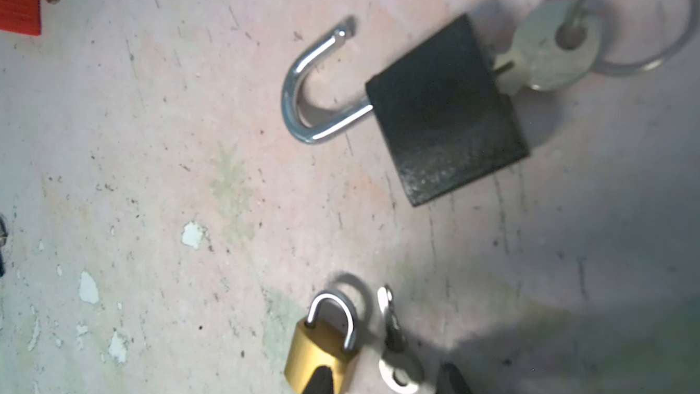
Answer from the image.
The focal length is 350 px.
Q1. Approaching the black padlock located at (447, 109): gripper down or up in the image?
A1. up

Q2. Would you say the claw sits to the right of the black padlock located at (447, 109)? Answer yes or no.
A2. no

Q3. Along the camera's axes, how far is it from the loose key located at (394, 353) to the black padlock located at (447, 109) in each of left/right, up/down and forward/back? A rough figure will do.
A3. 0.01 meters to the right, 0.06 meters up, 0.03 meters back

